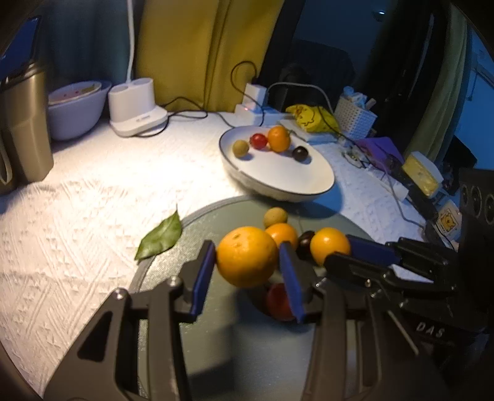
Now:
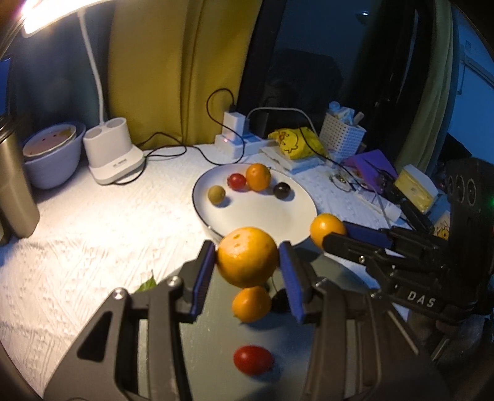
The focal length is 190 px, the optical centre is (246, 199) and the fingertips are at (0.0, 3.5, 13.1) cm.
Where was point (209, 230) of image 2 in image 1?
[238, 173]
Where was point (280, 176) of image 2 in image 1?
[298, 141]
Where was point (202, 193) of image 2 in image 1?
[227, 144]
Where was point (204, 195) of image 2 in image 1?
[230, 146]
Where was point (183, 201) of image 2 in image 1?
[206, 154]
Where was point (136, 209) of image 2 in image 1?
[159, 156]
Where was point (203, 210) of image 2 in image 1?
[229, 157]
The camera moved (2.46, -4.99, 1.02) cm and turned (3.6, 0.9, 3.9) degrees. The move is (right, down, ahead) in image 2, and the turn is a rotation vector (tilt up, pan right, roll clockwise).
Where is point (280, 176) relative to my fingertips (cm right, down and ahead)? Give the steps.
Same point in image 1: (298, 141)
Lens distortion: too large to triangulate
Estimated depth ≈ 32.5 cm
Right of the camera ≈ 6.0 cm
Down from the camera ≈ -3.9 cm
From the fingertips = (right, down, depth) - fingertips = (6.0, -3.9, 32.5) - (0.0, 3.5, 13.1) = (6.0, -7.4, 19.4) cm
Is that point where the fingertips would close? no
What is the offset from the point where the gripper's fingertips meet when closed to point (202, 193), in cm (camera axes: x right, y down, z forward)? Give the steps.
Same point in image 1: (227, 144)
Lens distortion: small
Without the rotation = (227, 144) rotated by (-3.6, -0.9, -3.9) degrees = (221, 158)
Disparity in y = 158 - 193 = -35 px
Pixels from centre = 158 - 199 = -41 px
Depth = (focal length · move down - pixels from centre · move ahead) / disparity = (190 · (-4.99) - (-41) · 1.02) / (-35) = (-948.1 - (-41.82)) / (-35) = -906.28 / (-35) = 25.9 cm
Right of the camera = (x - centre x) · depth / focal length = (202 - 246) · 25.9 / 190 = -6.0 cm
Down from the camera = (y - centre y) · depth / focal length = (193 - 199) · 25.9 / 190 = -0.8 cm
From the fingertips = (right, down, depth) - fingertips = (-6.0, -0.8, 25.9) - (0.0, 3.5, 13.1) = (-6.0, -4.3, 12.8) cm
Is that point where the fingertips would close? no
